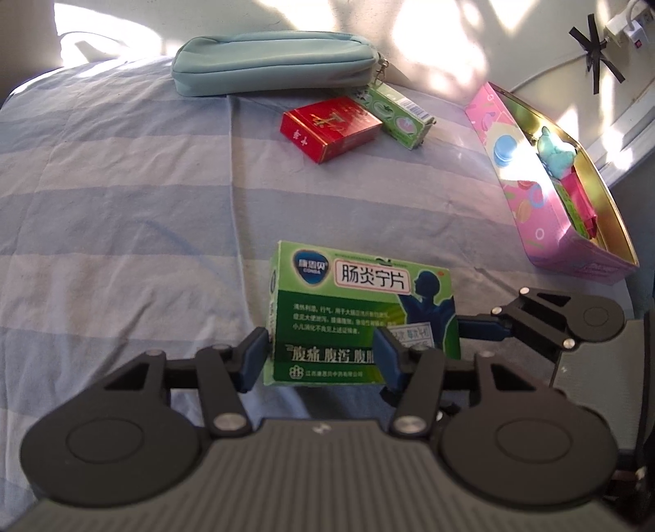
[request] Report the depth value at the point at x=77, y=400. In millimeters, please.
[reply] 54
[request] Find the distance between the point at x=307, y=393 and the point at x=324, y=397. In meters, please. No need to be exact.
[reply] 0.01
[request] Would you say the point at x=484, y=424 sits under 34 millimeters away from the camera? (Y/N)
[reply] N
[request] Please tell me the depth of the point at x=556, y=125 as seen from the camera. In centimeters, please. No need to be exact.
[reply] 42
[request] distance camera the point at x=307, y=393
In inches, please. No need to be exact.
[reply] 7
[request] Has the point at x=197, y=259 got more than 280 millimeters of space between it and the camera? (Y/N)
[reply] N
